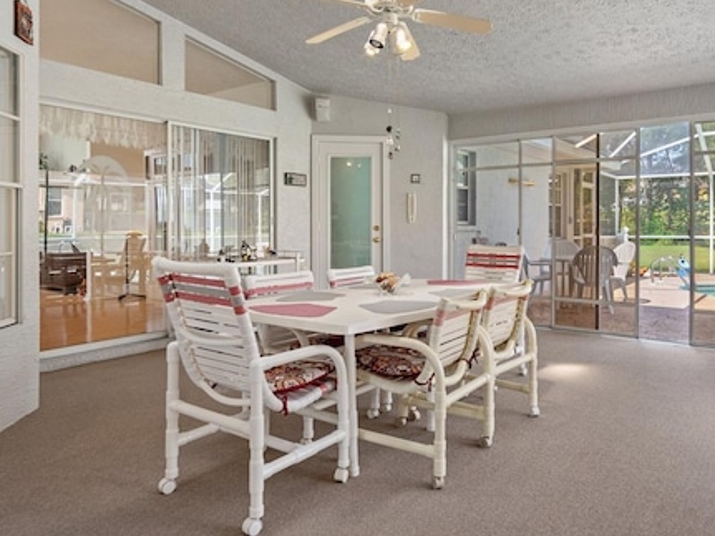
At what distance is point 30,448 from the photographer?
301 cm

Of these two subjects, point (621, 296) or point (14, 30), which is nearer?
point (14, 30)

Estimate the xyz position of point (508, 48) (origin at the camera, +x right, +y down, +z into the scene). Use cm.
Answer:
(133, -192, 458)

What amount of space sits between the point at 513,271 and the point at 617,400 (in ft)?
3.84

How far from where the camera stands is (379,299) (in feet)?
9.83

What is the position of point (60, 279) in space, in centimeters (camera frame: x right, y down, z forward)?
(-264, 9, 520)

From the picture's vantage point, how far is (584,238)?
5893 mm

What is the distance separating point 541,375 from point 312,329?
252 centimetres

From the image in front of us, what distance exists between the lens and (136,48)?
508 centimetres

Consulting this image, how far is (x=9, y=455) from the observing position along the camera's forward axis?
2930 mm

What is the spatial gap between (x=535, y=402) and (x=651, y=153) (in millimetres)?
3552

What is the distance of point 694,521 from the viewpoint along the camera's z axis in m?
1.99

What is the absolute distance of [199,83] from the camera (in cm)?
561

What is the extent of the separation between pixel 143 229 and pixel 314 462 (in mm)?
3471

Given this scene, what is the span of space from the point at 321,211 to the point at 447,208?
160 centimetres

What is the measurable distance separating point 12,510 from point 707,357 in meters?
5.04

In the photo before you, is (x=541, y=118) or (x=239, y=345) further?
(x=541, y=118)

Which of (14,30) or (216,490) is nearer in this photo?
(216,490)

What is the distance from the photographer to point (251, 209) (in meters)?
6.16

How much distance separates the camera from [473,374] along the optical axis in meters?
3.55

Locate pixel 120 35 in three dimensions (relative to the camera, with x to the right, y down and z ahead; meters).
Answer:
(-2.07, -2.05, 4.96)

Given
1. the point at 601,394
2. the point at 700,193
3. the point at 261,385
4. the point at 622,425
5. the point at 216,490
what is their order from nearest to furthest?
the point at 261,385 → the point at 216,490 → the point at 622,425 → the point at 601,394 → the point at 700,193

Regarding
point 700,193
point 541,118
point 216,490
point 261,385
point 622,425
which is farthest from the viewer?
point 541,118
